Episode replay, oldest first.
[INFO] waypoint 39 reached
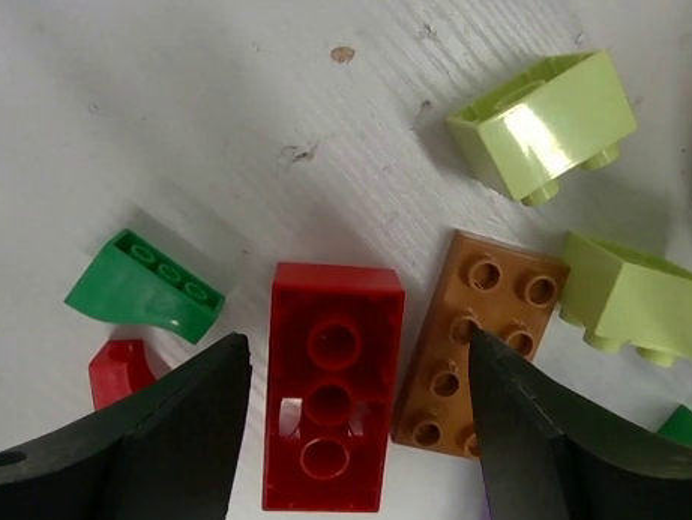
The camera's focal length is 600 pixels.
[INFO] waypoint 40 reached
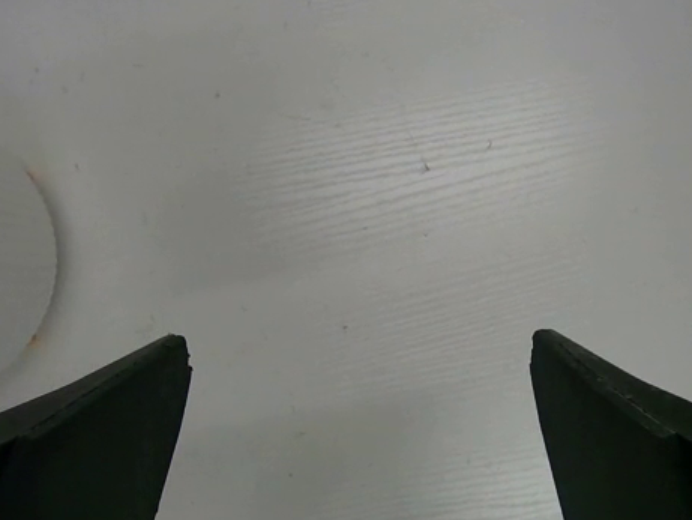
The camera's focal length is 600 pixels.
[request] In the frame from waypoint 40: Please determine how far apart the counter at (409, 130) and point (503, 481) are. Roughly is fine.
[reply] A string stretched from the counter at (409, 130) to point (503, 481) would measure 0.20 m.
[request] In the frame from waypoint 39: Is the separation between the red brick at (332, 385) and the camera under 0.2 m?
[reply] Yep.
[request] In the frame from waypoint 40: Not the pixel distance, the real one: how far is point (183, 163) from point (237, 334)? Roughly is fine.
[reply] Measured in 3D, the distance from point (183, 163) to point (237, 334) is 0.10 m.
